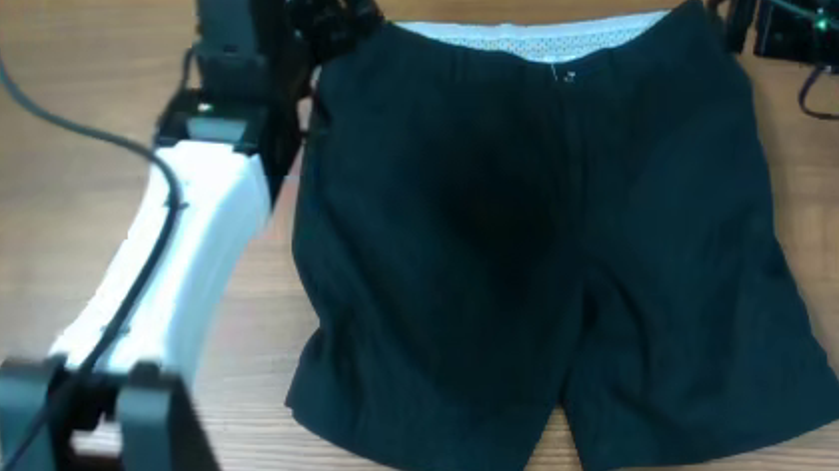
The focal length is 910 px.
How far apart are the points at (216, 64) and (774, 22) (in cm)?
43.3
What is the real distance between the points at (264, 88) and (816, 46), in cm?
42.3
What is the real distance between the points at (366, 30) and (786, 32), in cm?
34.2
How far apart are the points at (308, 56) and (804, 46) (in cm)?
39.2
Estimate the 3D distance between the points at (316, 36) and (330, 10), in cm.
2.3
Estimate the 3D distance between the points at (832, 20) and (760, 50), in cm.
6.5
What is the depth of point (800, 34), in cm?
72.9
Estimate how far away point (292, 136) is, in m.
0.624
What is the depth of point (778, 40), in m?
0.742
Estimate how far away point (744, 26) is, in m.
0.750
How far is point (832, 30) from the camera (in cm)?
69.4
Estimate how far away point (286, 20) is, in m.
0.628
